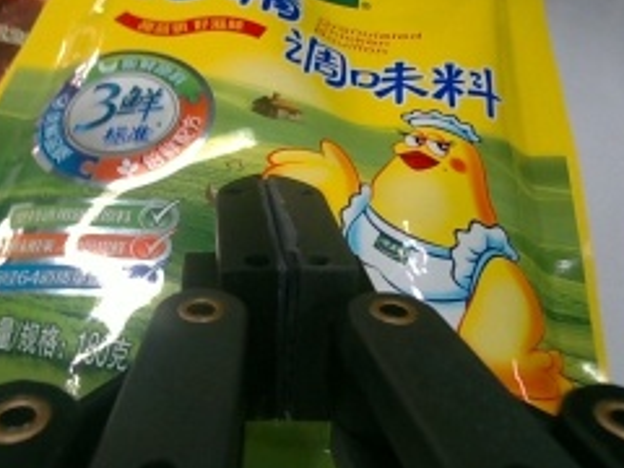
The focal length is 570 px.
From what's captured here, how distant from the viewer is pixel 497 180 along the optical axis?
0.460ft

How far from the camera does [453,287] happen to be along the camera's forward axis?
0.119 meters

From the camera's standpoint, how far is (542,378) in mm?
118

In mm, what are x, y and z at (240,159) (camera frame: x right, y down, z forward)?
(-16, -16, 122)

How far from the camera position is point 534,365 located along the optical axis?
11.8 cm

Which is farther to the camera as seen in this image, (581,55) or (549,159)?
(581,55)

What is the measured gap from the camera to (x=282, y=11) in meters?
0.156

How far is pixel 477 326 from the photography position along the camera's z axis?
4.61 inches

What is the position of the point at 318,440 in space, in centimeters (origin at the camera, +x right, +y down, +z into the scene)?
(0.1, 3.2, 8.8)

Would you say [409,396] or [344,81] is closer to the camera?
[409,396]

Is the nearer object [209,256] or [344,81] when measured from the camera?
[209,256]

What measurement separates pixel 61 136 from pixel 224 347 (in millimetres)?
78

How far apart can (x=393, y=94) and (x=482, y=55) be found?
0.035 m

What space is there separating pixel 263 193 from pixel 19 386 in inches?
2.11

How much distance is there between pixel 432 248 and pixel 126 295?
6.3cm

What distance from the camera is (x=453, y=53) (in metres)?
0.167

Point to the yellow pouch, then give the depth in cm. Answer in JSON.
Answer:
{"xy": [352, 133], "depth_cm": 13.6}

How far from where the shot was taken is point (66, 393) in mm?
60
